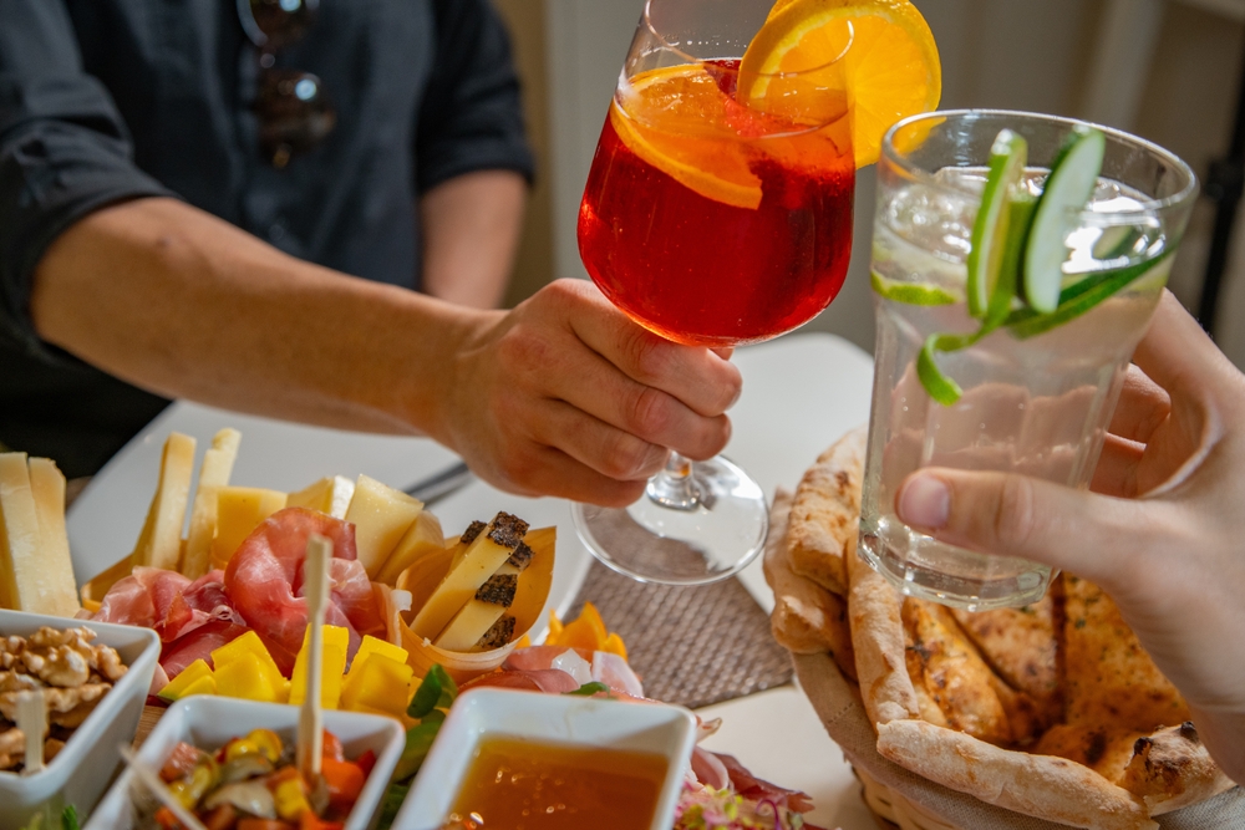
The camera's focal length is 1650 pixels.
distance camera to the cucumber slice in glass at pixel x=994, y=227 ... 45 cm
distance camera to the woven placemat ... 74 cm
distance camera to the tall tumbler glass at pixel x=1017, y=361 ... 49 cm
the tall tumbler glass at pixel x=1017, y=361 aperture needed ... 8 cm
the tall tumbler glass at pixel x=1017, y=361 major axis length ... 15 cm
